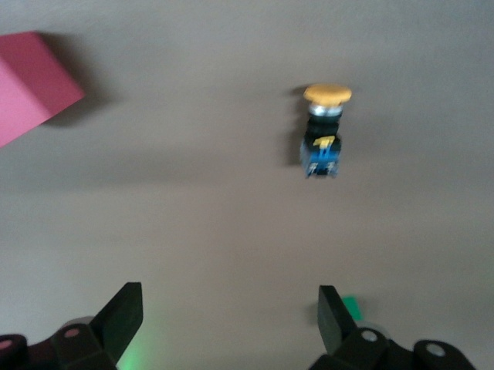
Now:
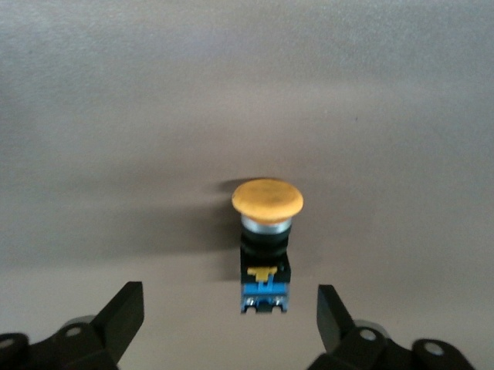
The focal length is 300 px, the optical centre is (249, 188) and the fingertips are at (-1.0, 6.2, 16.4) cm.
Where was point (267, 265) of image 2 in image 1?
[326, 138]
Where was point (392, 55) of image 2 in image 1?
out of view
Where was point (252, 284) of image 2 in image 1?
[315, 152]
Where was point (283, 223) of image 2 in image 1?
[337, 108]
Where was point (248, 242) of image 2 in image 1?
[312, 123]
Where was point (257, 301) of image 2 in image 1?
[317, 168]
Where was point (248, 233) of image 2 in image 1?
[312, 116]
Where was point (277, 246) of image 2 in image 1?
[332, 125]
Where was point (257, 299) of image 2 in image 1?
[317, 166]
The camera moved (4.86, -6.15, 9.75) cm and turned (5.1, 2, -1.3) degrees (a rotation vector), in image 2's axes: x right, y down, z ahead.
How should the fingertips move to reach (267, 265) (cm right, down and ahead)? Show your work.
Same point in image 1: (326, 138)
Lens distortion: small
With the camera's turn undone = (326, 138) rotated by (-5.1, -2, 1.3) degrees = (315, 167)
Disparity in y = 167 − 265 = -98 px
Pixels from centre = 167 − 188 = -21 px
Depth = (focal length × move down − pixels from centre × move ahead) ÷ disparity = (300 × (-6.15) − (-21) × 9.75) ÷ (-98) = (-1845 − (-204.75)) ÷ (-98) = -1640.25 ÷ (-98) = 16.7 cm
Right of the camera = (x − centre x) × depth ÷ focal length = (267 − 249) × 16.7 ÷ 300 = 1.0 cm
Down from the camera = (y − centre y) × depth ÷ focal length = (265 − 188) × 16.7 ÷ 300 = 4.3 cm
Offset = (right, down, depth) − fingertips = (1.0, 4.3, 16.7) − (-1.0, 6.2, 16.4) = (2.0, -1.9, 0.3) cm
Between the fingers? no
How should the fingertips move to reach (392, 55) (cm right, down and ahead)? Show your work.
Same point in image 1: out of view, so can't triangulate
Depth ≈ 15.0 cm
Right of the camera = (x − centre x) × depth ÷ focal length = (392 − 249) × 15.0 ÷ 300 = 7.2 cm
Down from the camera = (y − centre y) × depth ÷ focal length = (55 − 188) × 15.0 ÷ 300 = -6.7 cm
Offset = (right, down, depth) − fingertips = (7.2, -6.7, 15.0) − (-1.0, 6.2, 16.4) = (8.2, -12.9, -1.4) cm
Between the fingers? no
